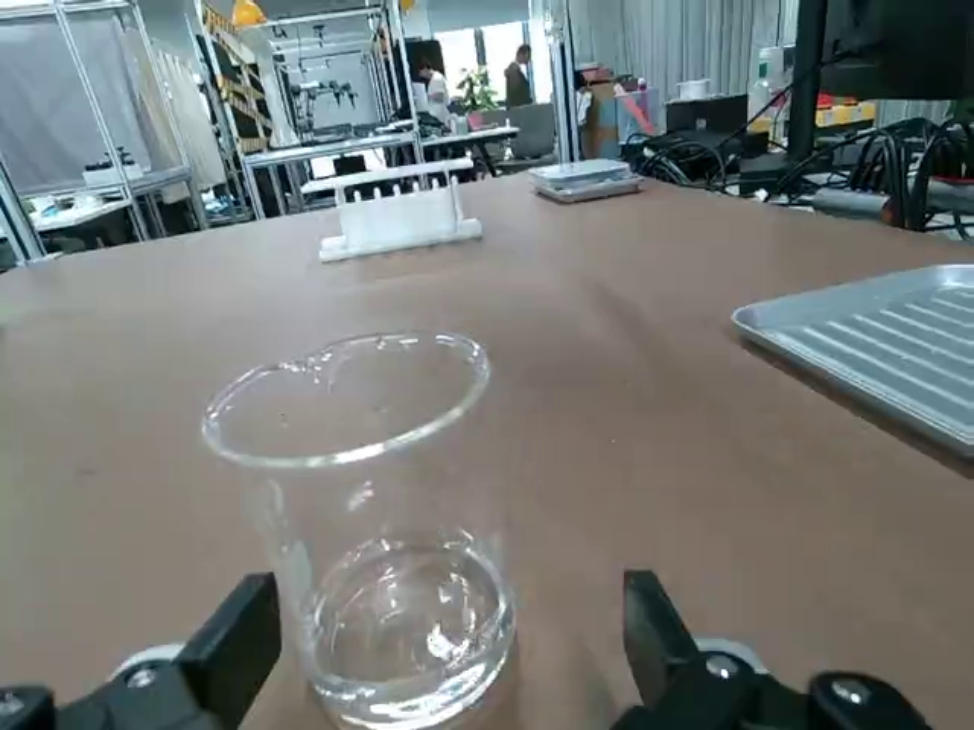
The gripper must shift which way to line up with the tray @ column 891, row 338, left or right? right
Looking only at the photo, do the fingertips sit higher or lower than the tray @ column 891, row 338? lower
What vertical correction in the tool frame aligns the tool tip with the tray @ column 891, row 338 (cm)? up by 4.9
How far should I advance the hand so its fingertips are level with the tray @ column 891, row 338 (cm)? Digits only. 20.1
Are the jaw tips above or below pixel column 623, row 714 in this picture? above
